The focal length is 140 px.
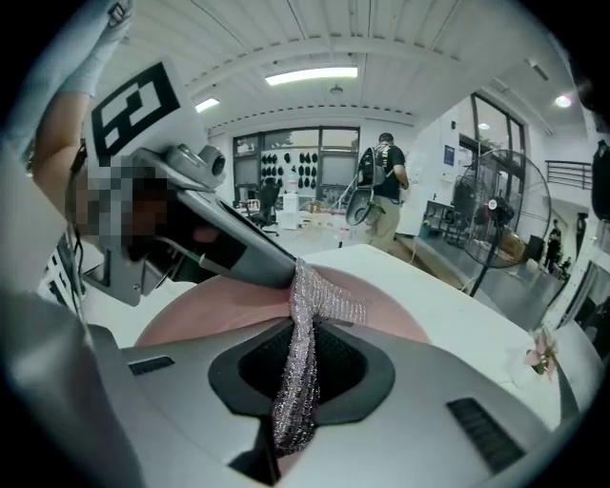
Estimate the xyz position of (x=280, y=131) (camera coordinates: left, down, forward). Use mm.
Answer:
(686, -3109, 3202)

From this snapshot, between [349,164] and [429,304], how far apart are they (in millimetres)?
3656

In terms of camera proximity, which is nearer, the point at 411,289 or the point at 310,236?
the point at 411,289

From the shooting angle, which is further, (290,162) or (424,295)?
(290,162)

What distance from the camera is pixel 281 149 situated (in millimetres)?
3374

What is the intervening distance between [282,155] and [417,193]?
10.970ft

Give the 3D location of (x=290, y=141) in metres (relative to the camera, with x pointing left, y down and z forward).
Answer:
(0.422, -2.767, 3.255)

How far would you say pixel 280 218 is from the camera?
342.3cm

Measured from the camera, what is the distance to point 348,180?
324.6 cm

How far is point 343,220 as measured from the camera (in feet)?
9.976

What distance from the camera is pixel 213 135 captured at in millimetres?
3267

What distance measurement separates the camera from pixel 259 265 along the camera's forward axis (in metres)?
0.099

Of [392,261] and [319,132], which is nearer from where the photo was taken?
[392,261]

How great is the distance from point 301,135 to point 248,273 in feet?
13.703

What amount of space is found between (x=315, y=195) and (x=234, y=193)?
2508mm

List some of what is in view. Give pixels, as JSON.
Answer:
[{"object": "silvery mesh scrubber", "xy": [297, 367]}]

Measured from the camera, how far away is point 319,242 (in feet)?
9.267

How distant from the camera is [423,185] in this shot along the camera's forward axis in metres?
2.268
